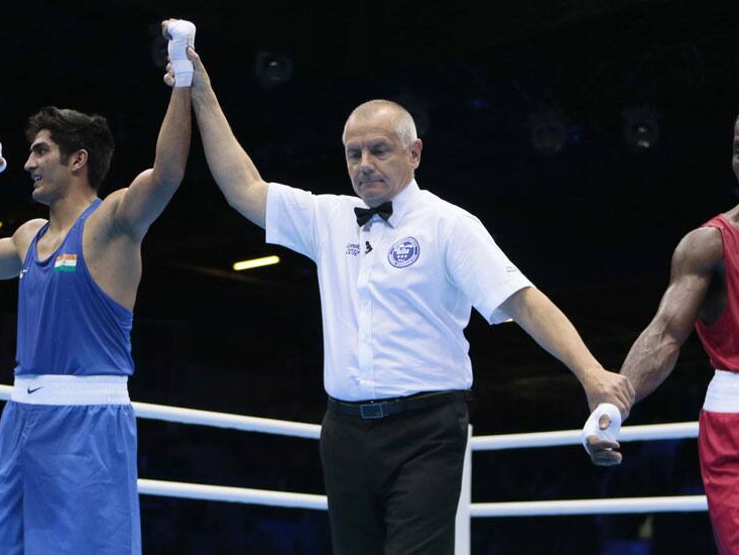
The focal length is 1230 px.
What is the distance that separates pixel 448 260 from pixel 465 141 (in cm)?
728

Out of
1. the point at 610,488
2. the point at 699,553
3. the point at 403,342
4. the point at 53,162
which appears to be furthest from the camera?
the point at 610,488

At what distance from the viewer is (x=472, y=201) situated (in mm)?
11365

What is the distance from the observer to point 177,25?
10.0 feet

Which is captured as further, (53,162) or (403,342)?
(53,162)

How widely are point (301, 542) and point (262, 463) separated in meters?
1.79

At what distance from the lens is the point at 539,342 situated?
2.72m

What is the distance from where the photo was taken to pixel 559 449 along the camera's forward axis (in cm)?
1516

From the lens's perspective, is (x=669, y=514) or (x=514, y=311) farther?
(x=669, y=514)

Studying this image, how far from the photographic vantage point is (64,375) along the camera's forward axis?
120 inches

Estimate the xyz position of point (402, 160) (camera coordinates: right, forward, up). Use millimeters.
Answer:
(78, 2882, 274)

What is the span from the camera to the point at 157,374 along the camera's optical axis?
1777cm

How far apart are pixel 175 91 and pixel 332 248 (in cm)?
59

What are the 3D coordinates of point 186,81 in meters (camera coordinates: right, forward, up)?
(-0.46, 3.08, 0.49)

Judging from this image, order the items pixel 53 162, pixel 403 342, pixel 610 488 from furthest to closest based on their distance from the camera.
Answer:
pixel 610 488
pixel 53 162
pixel 403 342

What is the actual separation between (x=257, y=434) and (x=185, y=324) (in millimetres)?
2901

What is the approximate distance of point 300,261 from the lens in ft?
50.6

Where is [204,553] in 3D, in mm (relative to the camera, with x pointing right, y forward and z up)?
(-1678, 12477, -2799)

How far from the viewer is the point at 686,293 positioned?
299cm

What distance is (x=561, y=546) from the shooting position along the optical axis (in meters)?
13.1

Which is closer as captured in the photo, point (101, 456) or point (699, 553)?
point (101, 456)

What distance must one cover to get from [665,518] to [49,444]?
1026 centimetres

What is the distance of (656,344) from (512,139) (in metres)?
7.01
